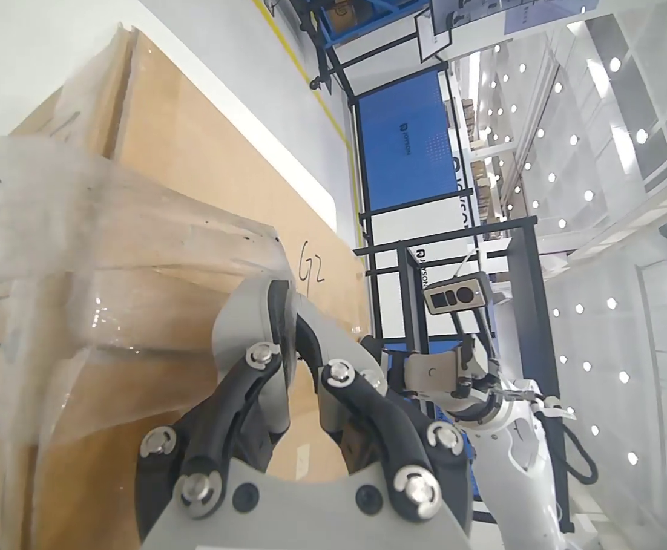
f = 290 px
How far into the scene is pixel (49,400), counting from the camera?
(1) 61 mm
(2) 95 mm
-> 1
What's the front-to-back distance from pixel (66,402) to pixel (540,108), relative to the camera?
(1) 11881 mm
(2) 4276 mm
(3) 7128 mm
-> 2
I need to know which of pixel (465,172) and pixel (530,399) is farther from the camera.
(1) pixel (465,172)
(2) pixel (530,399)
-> 1
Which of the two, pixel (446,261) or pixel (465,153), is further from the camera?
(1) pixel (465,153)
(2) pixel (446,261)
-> 1
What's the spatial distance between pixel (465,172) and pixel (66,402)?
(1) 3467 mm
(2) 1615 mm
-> 1
